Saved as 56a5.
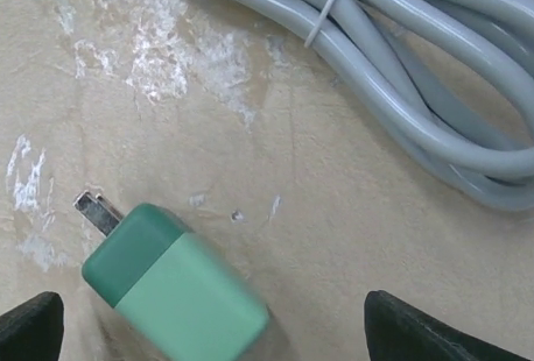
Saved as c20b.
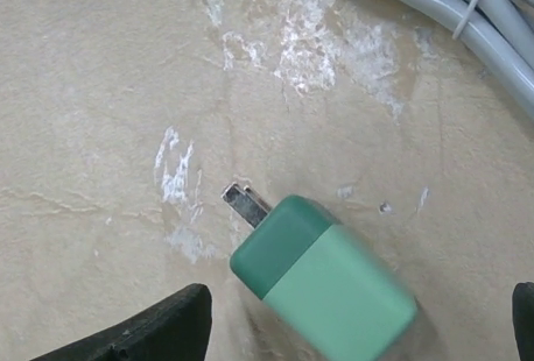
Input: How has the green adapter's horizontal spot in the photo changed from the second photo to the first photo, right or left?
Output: left
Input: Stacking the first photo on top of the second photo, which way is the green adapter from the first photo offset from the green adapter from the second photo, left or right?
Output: left
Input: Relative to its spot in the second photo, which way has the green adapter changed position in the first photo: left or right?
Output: left
